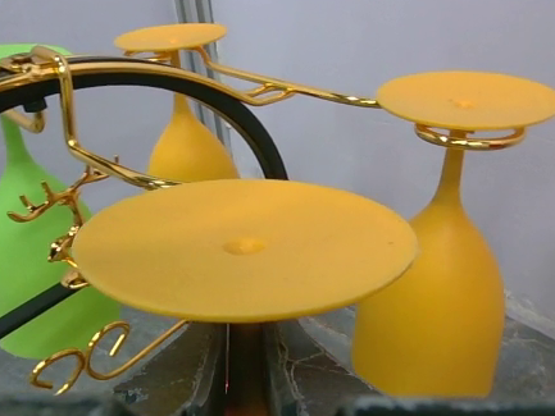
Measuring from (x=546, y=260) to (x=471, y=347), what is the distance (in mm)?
212

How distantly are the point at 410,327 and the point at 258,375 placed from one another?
0.147 m

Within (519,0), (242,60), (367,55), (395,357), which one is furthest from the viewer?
(242,60)

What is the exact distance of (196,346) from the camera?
0.097 meters

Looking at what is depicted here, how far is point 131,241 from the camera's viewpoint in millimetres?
111

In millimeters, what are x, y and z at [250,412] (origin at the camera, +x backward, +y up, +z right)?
(-105, -44, -6)

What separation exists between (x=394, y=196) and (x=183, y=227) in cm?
41.4

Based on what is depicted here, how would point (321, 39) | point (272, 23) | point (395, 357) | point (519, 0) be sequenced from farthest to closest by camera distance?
point (272, 23) > point (321, 39) > point (519, 0) > point (395, 357)

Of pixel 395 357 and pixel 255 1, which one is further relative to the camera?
pixel 255 1

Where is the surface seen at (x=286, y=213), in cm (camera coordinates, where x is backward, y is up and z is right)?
(-12.1, -0.1, 0.2)

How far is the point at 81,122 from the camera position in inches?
22.66

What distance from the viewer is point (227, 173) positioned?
0.373m

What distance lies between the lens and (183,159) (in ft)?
1.184

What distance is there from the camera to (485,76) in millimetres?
243

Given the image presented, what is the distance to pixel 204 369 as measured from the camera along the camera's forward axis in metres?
0.085

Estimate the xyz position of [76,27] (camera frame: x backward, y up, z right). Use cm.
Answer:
(-53.9, 19.3, -21.6)

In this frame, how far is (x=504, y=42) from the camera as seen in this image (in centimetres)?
37.0

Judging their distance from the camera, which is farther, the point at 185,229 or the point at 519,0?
the point at 519,0

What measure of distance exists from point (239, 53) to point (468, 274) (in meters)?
0.461

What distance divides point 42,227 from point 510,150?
336mm

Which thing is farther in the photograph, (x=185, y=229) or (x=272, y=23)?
(x=272, y=23)

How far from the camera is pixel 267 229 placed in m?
0.115

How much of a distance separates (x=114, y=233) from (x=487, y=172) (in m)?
0.370
